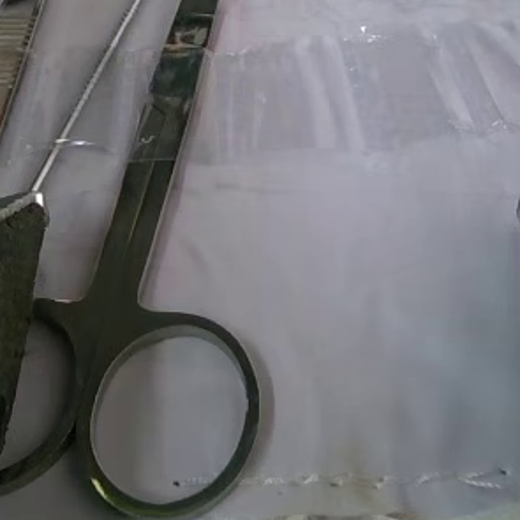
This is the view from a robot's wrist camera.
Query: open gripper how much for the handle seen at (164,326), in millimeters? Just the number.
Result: 22
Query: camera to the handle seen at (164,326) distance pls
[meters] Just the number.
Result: 0.096
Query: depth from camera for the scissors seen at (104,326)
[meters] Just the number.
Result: 0.096
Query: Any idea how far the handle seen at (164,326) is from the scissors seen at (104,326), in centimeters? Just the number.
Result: 0.8
